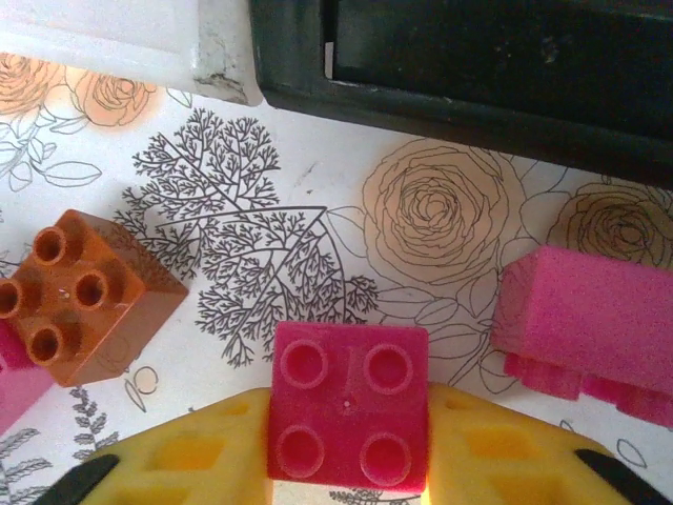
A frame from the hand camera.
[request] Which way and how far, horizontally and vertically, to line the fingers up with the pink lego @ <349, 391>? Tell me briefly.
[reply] 0.1 cm to the right and 1.1 cm up.
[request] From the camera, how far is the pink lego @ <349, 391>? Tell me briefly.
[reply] I'd estimate 8.3 cm.
